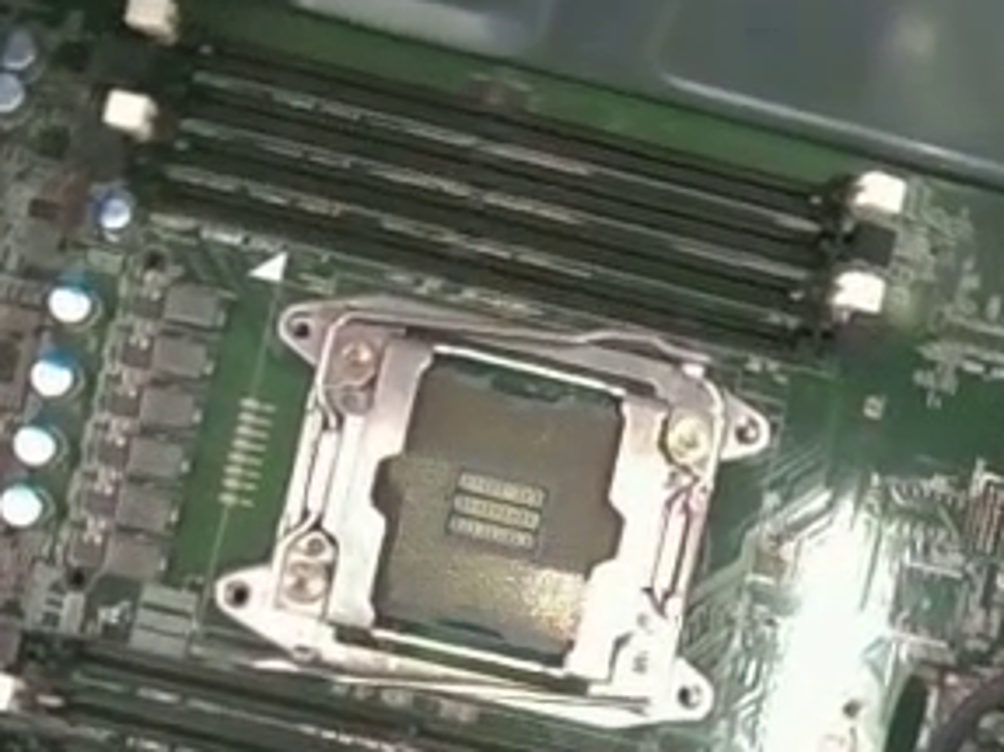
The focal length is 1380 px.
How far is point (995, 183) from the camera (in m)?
0.291
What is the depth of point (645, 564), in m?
0.283
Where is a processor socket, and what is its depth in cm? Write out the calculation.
Pixel: (498, 508)
Endpoints: (296, 471), (698, 545)
Span in the image = sqrt((698 - 296)^2 + (545 - 471)^2) = 409 px
True span: about 8.4 cm
Distance from the camera = focal length * true span / span in the image = 1380 * 8.4 / 409 = 28.3 cm
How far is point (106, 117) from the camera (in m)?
0.264
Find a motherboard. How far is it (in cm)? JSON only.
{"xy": [386, 533], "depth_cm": 28.1}
